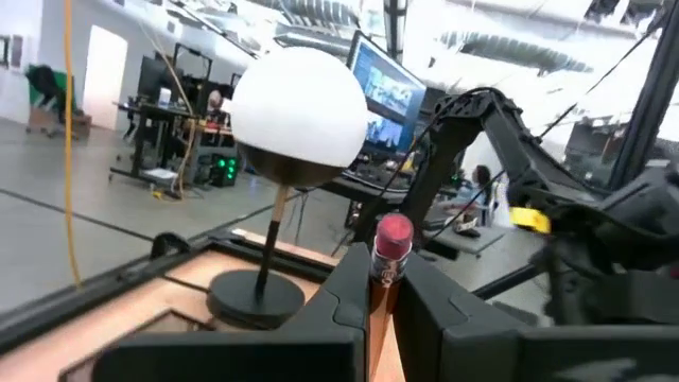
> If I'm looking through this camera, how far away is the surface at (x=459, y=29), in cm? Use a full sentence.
Along the camera's viewing axis, the surface at (x=459, y=29) is 467.7 centimetres out.
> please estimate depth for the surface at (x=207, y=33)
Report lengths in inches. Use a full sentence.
Seen from the camera, the surface at (x=207, y=33) lies at a depth of 204.6 inches.
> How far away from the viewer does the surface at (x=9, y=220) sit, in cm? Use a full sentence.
Relative to the camera, the surface at (x=9, y=220) sits at a depth of 252.2 centimetres.
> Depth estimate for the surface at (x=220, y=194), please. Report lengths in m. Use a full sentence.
The camera sees the surface at (x=220, y=194) at a depth of 4.727 metres.
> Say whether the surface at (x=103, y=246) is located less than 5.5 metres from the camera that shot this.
Yes.
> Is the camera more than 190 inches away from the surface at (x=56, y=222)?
No.
